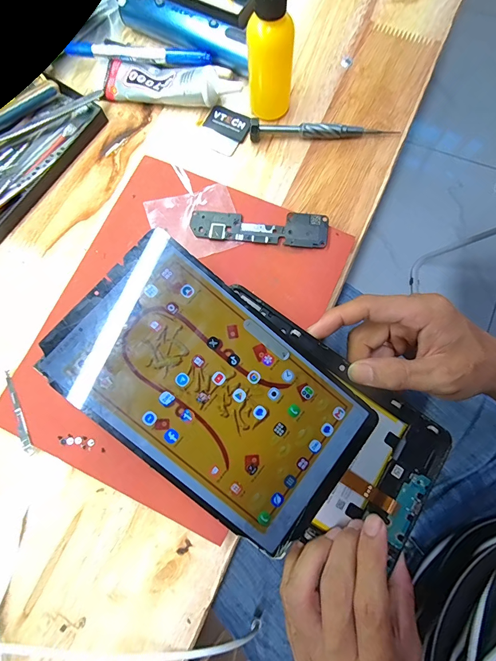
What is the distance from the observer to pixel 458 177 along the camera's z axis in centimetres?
109.7

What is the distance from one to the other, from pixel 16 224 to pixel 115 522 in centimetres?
25.7

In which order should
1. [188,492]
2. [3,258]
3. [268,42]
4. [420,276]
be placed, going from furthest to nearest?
1. [420,276]
2. [3,258]
3. [268,42]
4. [188,492]

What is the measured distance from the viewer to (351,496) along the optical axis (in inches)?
9.63

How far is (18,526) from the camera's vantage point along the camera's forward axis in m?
0.24

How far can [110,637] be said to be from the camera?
0.23m

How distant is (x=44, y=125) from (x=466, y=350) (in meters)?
0.40

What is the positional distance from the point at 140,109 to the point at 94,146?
5.6 centimetres

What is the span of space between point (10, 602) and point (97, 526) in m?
0.07

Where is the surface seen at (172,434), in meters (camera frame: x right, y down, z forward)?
(-0.048, 0.066, 0.216)

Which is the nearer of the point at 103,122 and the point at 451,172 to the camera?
the point at 103,122

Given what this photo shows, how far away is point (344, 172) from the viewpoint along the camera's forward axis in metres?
0.29

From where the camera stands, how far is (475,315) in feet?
3.32

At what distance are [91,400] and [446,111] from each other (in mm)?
1556

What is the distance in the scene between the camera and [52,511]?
0.24 meters

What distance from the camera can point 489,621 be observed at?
0.815 ft

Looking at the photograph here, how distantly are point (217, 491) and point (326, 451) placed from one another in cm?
7.7

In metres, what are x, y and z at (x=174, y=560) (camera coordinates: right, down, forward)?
(-0.050, 0.158, 0.234)

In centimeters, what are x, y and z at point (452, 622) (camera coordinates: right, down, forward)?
(16.2, 23.3, 27.0)

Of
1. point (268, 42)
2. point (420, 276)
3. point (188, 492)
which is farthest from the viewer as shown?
point (420, 276)

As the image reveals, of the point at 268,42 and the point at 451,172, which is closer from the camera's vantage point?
the point at 268,42

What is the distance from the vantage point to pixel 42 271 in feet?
0.93
